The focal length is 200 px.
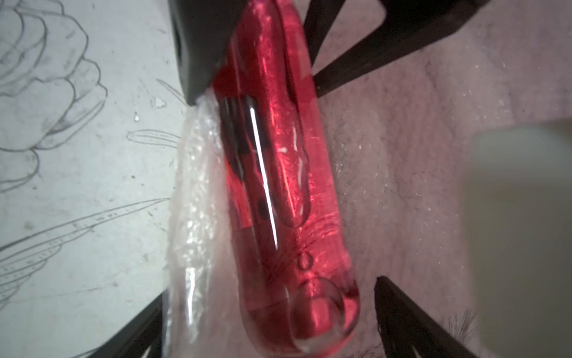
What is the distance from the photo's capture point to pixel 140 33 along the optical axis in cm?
11.4

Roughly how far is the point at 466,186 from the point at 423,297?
86 millimetres

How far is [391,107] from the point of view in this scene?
0.482 ft

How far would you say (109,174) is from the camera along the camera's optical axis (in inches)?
4.19

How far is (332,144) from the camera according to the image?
0.14 metres

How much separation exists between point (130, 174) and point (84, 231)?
0.03 m

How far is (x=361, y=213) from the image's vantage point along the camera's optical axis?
5.37 inches

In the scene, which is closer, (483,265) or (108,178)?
(108,178)

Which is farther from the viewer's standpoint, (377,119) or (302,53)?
(377,119)

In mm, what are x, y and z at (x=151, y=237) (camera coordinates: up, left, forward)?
(-31, 71, 109)

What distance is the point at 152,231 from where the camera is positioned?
109 mm

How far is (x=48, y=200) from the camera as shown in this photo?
100 millimetres

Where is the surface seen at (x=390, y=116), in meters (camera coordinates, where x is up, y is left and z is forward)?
(0.040, -0.079, 0.146)

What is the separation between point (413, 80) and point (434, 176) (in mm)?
69

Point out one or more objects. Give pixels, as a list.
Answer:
- wine bottle (278, 186)

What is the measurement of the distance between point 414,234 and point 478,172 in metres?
0.08

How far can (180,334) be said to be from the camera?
3.10 inches

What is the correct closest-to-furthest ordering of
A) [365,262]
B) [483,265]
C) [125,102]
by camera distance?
[125,102]
[365,262]
[483,265]
